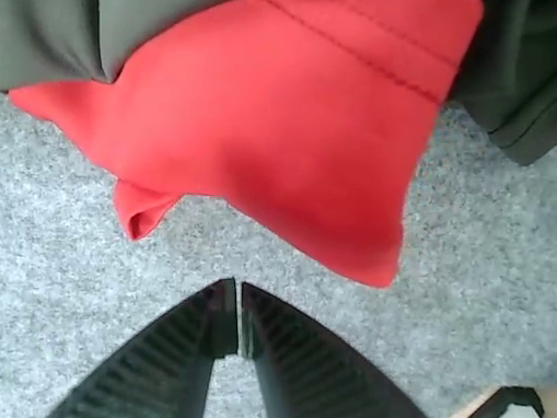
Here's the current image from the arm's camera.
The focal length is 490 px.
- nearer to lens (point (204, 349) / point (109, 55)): Point (204, 349).
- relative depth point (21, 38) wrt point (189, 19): 3 cm.
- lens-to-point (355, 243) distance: 12 cm.
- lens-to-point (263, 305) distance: 12 cm.
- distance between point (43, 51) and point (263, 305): 10 cm.
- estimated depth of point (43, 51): 14 cm.
